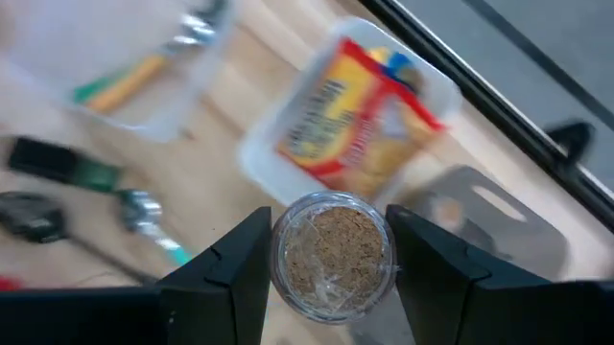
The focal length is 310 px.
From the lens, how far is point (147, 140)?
344 millimetres

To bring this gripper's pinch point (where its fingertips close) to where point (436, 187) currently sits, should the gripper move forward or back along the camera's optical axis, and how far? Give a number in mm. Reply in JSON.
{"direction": "forward", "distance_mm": 197}

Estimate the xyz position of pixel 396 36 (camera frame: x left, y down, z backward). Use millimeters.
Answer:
(-119, -174, -405)

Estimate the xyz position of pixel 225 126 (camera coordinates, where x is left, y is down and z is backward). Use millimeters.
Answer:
(91, -50, -357)

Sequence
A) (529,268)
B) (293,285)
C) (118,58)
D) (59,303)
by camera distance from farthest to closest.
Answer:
(118,58)
(529,268)
(293,285)
(59,303)

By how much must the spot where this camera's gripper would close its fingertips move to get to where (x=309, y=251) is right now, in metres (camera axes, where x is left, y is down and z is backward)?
(0.009, 0.004, 0.021)

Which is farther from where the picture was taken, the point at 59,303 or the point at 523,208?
the point at 523,208

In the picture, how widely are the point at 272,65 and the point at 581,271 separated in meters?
0.446

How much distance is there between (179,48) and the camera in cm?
36.4

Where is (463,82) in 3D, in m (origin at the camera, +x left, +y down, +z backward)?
(-0.199, -0.110, -0.389)

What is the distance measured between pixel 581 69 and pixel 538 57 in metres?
0.193

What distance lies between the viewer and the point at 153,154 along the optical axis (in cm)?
34.2

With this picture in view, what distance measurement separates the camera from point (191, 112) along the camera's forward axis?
35.6 cm

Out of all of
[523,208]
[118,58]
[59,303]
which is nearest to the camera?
[59,303]

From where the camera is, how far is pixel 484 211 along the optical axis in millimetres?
318

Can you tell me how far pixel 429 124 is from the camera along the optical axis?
0.255 meters

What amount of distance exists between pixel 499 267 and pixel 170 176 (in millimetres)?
334

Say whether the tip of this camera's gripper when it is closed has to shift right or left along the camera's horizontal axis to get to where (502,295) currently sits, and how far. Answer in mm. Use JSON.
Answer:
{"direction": "right", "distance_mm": 22}

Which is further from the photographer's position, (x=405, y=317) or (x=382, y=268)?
(x=405, y=317)

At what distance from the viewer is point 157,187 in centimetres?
33.6

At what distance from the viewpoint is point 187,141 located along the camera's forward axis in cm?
34.9

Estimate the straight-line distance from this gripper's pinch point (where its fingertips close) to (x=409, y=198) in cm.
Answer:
23.3

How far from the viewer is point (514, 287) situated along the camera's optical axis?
0.162 feet

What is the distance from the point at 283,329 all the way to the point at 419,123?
0.244 m

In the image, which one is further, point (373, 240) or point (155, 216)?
point (155, 216)

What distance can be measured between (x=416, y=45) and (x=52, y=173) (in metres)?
0.413

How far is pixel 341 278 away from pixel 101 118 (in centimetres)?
35.9
